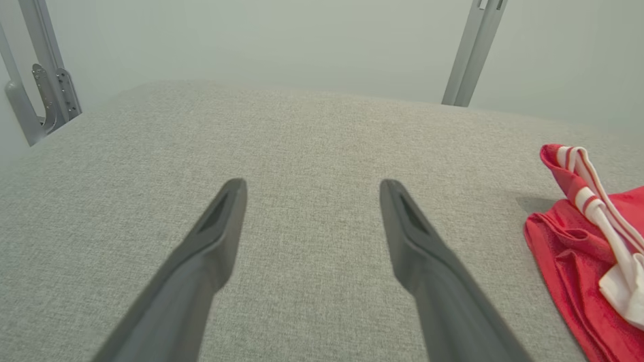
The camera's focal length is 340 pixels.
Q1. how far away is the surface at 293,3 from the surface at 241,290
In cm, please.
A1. 63cm

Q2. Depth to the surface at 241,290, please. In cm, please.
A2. 21cm

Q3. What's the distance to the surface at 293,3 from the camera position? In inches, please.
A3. 26in

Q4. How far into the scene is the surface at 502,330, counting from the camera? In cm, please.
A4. 7cm

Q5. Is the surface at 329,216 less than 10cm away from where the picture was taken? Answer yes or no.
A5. no

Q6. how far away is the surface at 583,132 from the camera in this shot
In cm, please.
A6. 43cm

